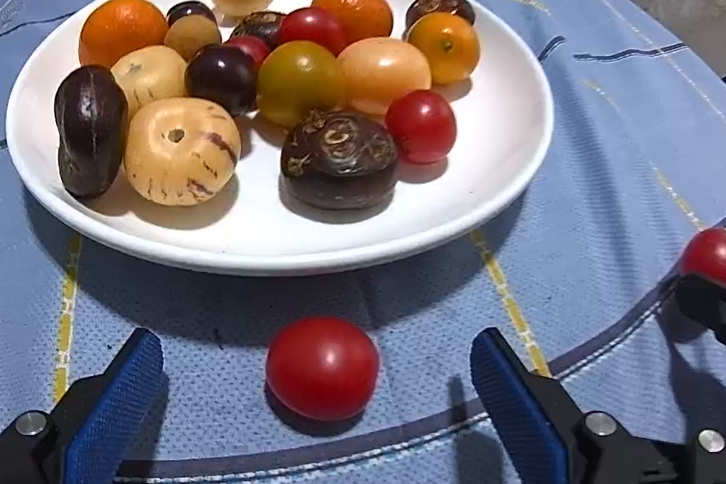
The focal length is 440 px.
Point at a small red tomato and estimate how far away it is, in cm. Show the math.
Pixel: (421, 125)
Endpoints: (408, 93), (438, 162)
Size in the image = √((438 - 408)² + (162 - 93)²) = 75 px
Actual size ≈ 2.9 cm
Depth = focal length · actual size / size in the image = 440 · 2.9 / 75 = 17.0 cm
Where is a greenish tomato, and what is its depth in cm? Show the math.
Pixel: (298, 83)
Endpoints: (258, 99), (337, 63)
Size in the image = √((337 - 258)² + (99 - 63)²) = 87 px
Actual size ≈ 3.5 cm
Depth = focal length · actual size / size in the image = 440 · 3.5 / 87 = 17.7 cm
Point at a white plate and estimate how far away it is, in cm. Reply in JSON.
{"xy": [492, 206], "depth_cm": 12.5}
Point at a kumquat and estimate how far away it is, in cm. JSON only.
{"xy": [444, 46], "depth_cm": 18.7}
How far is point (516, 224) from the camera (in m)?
0.17
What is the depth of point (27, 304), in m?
0.14
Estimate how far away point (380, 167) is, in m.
0.15
